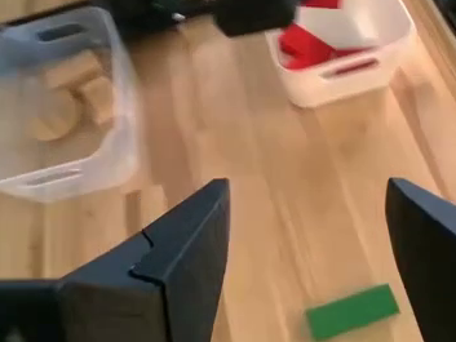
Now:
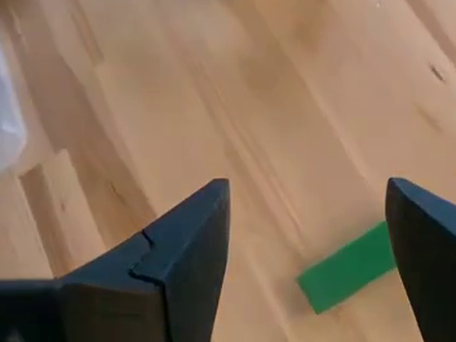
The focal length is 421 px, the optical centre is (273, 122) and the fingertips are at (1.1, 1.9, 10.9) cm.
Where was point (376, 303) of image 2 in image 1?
out of view
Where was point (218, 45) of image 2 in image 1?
[286, 142]
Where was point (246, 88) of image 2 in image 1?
[298, 176]
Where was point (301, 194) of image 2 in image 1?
[321, 256]
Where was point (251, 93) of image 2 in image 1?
[301, 181]
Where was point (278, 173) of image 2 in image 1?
[307, 240]
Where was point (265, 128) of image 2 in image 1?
[306, 207]
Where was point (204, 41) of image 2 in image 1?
[277, 137]
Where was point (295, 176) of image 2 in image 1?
[319, 244]
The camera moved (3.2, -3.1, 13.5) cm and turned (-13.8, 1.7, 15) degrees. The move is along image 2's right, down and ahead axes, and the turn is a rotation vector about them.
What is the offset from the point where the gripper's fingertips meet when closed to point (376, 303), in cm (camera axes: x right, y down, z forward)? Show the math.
Match in image 1: out of view, so can't triangulate
Depth by eye ≈ 25.2 cm
Right of the camera = (x − centre x) × depth / focal length = (376 − 273) × 25.2 / 421 = 6.2 cm
Down from the camera = (y − centre y) × depth / focal length = (303 − 122) × 25.2 / 421 = 10.8 cm
From the fingertips = (right, down, depth) − fingertips = (6.2, 10.8, 25.2) − (1.1, 1.9, 10.9) = (5.1, 8.9, 14.3) cm
Between the fingers? no
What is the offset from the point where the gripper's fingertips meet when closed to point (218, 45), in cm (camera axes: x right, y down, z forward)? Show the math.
Match in image 1: (286, 142)
Lens distortion: small
Corrected for the turn = (286, 142) rotated by (13.8, -1.7, -15) degrees = (265, 38)
Shift in x = 265 − 218 = 47 px
Pixels from centre = 265 − 273 = -8 px
Depth = (focal length × move right − pixels from centre × move ahead) / shift = (421 × 3.2 − (-8) × 13.5) / 47 = (1347.2 − (-108)) / 47 = 1455.2 / 47 = 31.0 cm
Right of the camera = (x − centre x) × depth / focal length = (218 − 273) × 31.0 / 421 = -4.0 cm
Down from the camera = (y − centre y) × depth / focal length = (45 − 122) × 31.0 / 421 = -5.7 cm
From the fingertips = (right, down, depth) − fingertips = (-4.0, -5.7, 31.0) − (1.1, 1.9, 10.9) = (-5.1, -7.6, 20.1) cm
Between the fingers? no
